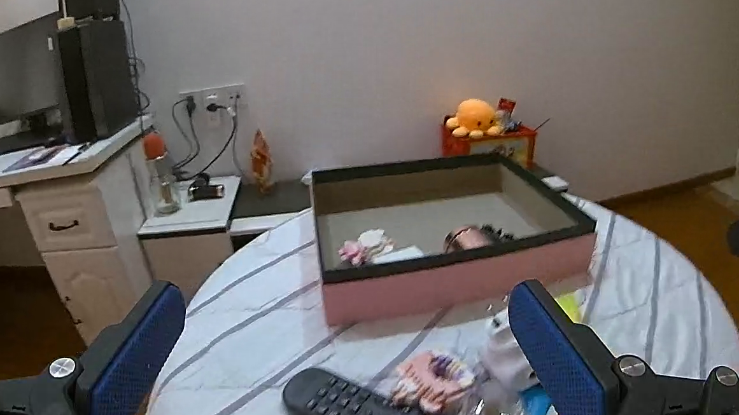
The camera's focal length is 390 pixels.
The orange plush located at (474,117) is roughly 180 millimetres across.
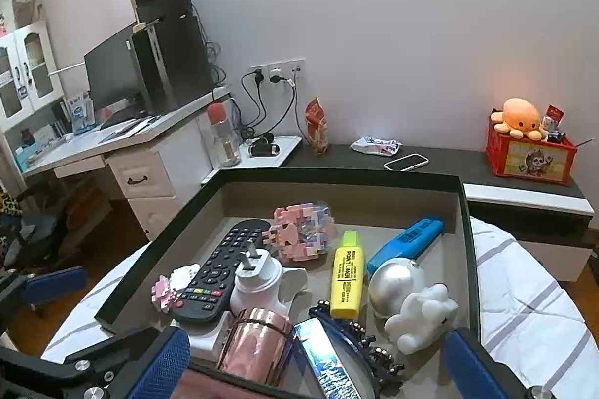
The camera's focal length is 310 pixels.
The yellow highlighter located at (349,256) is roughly 26 millimetres across.
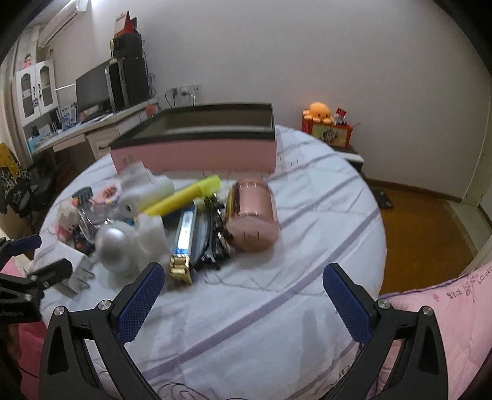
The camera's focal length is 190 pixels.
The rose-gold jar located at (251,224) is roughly 42 millimetres across.
